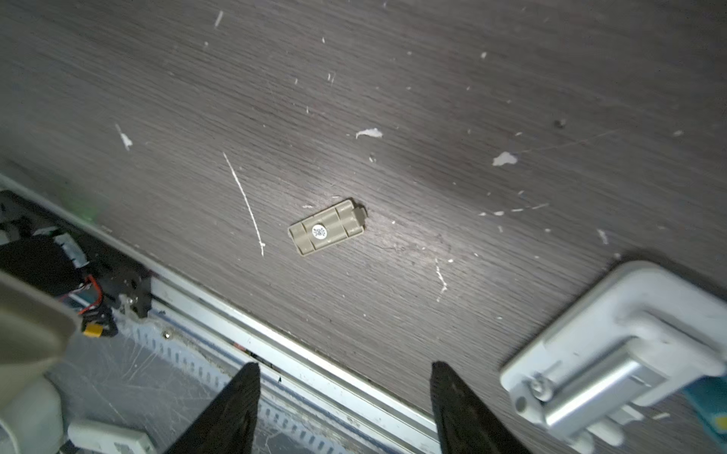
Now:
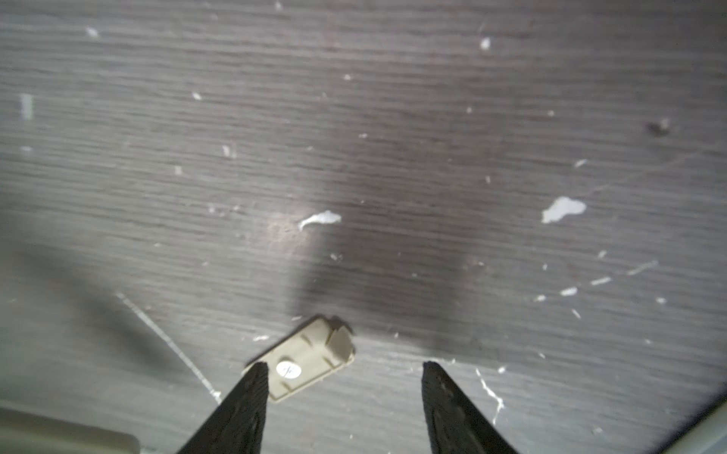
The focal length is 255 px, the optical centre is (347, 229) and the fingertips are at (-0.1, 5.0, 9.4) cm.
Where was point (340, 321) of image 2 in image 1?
[362, 205]
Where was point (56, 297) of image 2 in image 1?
[180, 147]
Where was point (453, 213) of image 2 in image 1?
[445, 147]
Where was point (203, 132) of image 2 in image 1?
[319, 62]
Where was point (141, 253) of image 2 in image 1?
[251, 129]
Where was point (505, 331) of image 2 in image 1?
[458, 233]
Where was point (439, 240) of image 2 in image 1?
[434, 163]
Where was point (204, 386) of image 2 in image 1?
[257, 237]
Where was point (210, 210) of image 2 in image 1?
[306, 111]
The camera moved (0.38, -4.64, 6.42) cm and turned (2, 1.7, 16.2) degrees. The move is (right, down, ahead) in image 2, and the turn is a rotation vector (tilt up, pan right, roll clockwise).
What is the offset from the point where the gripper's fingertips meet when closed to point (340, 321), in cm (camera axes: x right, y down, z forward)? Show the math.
In image 1: (362, 205)
Lens distortion: small
Without the rotation = (362, 205) rotated by (-2, -1.7, -16.2) degrees = (348, 212)
Shift in y = 212 - 321 = -109 px
Pixels from centre = 212 - 229 = -17 px
Depth = (focal length * move down - pixels from centre * move ahead) / shift = (255 * (-4.64) - (-17) * 6.42) / (-109) = (-1183.2 - (-109.14)) / (-109) = -1074.06 / (-109) = 9.9 cm
Right of the camera ≈ -0.2 cm
Down from the camera ≈ 3.3 cm
From the fingertips = (right, down, depth) - fingertips = (-0.2, 3.3, 9.9) - (-0.1, 5.0, 9.4) = (-0.1, -1.7, 0.5) cm
Between the fingers? maybe
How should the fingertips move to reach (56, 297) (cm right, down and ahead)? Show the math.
In image 1: (180, 147)
Lens distortion: small
Without the rotation = (180, 147) rotated by (-2, -1.7, -16.2) degrees = (155, 206)
Shift in x = 155 - 56 = 99 px
Pixels from centre = 155 - 347 = -192 px
Depth = (focal length * move right - pixels from centre * move ahead) / shift = (255 * 0.38 - (-192) * 6.42) / 99 = (96.9 - (-1232.64)) / 99 = 1329.54 / 99 = 13.4 cm
Right of the camera ≈ -15.3 cm
Down from the camera ≈ 3.3 cm
From the fingertips = (right, down, depth) - fingertips = (-15.3, 3.3, 13.4) - (-0.1, 5.0, 9.4) = (-15.2, -1.7, 4.0) cm
Between the fingers? no
